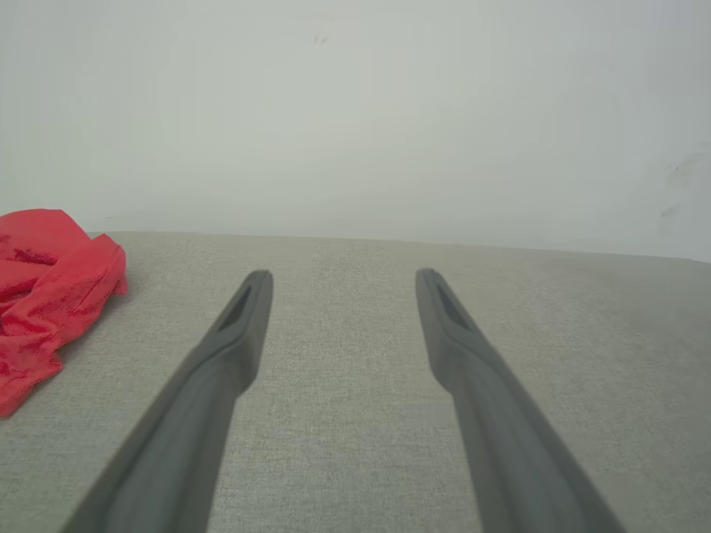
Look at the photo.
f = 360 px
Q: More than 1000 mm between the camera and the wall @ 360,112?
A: No.
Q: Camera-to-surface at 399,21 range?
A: Roughly 537 mm from the viewpoint.
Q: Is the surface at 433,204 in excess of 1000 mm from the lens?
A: No.
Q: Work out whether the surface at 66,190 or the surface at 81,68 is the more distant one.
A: The surface at 66,190 lies farther out.
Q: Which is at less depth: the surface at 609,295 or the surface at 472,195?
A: The surface at 609,295, I think.
